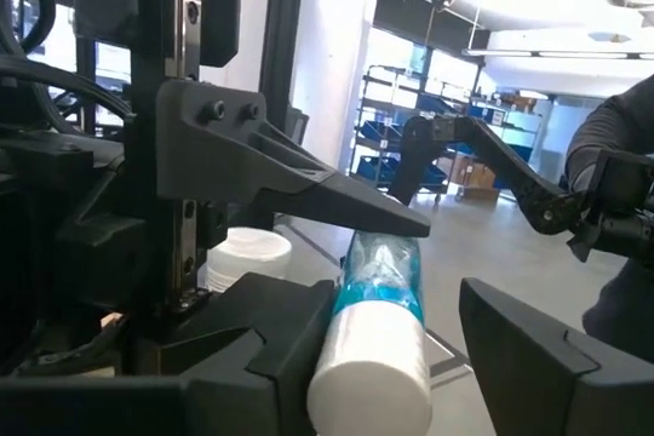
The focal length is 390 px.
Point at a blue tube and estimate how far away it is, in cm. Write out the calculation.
Position in the image: (382, 265)
Endpoints: (343, 272), (421, 281)
Apparent span = √((421 - 343)² + (281 - 272)²) = 79 px
Physical span ≈ 2.0 cm
Depth = focal length × physical span / apparent span = 390 × 2.0 / 79 = 9.9 cm
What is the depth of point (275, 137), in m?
0.14
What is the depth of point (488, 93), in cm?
541.5
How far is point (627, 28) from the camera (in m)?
4.59
